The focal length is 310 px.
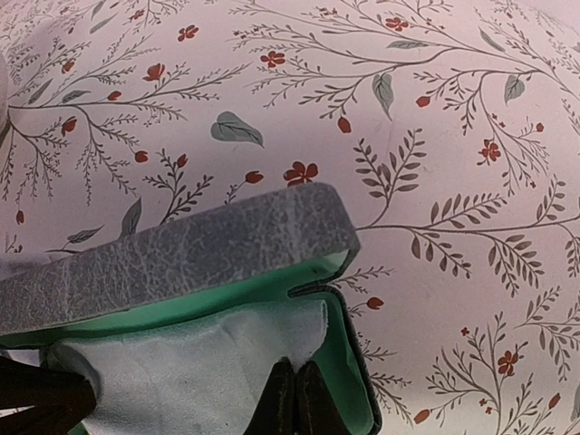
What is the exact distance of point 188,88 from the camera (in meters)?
0.17

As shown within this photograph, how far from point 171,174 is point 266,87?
72 millimetres

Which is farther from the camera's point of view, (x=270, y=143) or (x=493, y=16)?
(x=493, y=16)

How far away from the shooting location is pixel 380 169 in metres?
0.15

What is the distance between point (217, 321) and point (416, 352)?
3.48 inches

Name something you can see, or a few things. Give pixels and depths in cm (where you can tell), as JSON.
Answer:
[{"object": "inner cloth", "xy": [199, 362], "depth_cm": 11.0}, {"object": "grey lid", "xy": [181, 254]}]

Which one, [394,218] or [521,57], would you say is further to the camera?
[521,57]

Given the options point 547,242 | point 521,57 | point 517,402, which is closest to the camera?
point 517,402

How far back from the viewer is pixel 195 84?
0.562 feet

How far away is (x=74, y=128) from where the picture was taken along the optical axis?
17.3 centimetres

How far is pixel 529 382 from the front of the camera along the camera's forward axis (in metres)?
0.11

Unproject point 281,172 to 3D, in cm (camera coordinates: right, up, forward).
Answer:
(-0.5, 2.1, 15.1)

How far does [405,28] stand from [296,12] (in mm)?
76

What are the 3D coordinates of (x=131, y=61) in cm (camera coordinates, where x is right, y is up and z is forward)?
(-11.6, 11.2, 18.5)

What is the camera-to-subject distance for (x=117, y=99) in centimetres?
17.5

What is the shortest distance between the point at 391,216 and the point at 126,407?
15.9 centimetres

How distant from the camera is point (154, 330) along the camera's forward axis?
4.50 inches

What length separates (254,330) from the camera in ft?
0.35
